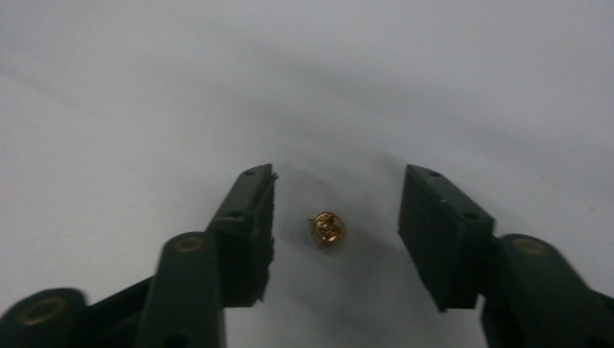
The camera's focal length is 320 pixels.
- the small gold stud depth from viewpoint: 117 mm
